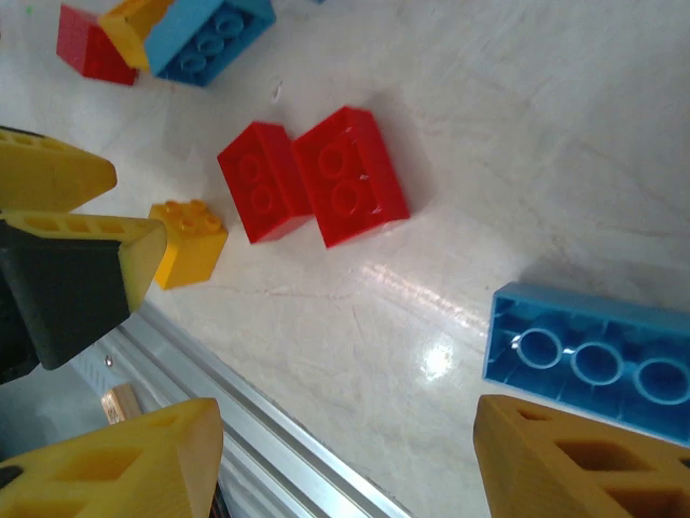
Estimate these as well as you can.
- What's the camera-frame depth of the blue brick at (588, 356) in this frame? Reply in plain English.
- Roughly 5.0 inches from the viewpoint.
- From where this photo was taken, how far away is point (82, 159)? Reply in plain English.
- I'd estimate 8.6 inches.
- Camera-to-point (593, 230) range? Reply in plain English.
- Maybe 5.4 inches.
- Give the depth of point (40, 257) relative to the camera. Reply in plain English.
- 5.5 inches from the camera.
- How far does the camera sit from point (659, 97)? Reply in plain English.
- About 4.9 inches.
